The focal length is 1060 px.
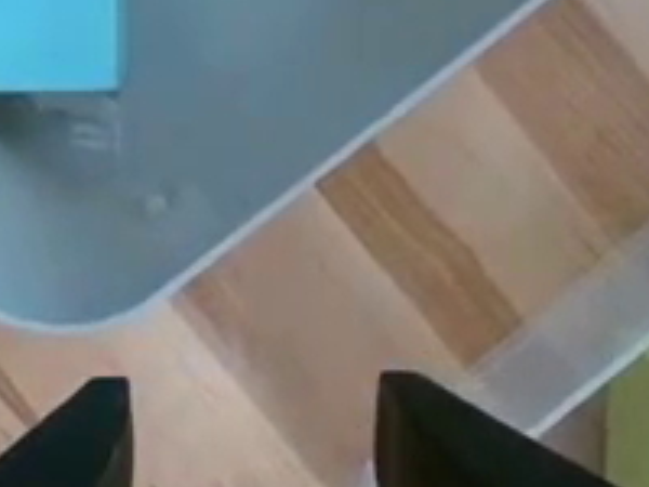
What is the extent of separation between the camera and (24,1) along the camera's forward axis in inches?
7.84

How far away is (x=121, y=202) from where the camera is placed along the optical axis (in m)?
0.236

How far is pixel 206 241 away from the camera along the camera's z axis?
6.66 inches

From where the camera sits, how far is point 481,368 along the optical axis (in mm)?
258

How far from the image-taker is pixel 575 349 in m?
0.232

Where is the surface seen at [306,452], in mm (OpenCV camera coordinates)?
(-5, 51, 257)

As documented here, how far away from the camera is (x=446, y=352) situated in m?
0.256

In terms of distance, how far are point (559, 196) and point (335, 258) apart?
0.053 m

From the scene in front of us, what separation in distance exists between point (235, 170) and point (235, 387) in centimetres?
5.3

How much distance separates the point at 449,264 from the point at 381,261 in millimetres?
16

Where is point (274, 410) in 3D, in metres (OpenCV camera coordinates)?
(-0.013, 0.040, 0.255)

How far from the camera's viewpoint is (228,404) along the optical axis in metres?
0.253

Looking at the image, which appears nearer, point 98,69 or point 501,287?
point 98,69

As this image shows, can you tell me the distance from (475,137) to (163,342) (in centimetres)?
8.7

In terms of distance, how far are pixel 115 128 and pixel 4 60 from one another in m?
0.040

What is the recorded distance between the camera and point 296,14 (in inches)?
9.31

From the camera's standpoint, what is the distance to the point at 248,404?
0.832 feet

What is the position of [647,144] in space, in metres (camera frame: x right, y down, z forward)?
(0.072, -0.023, 0.253)

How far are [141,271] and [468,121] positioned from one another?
0.098m

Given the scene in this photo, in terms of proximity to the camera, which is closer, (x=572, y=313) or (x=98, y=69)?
(x=98, y=69)
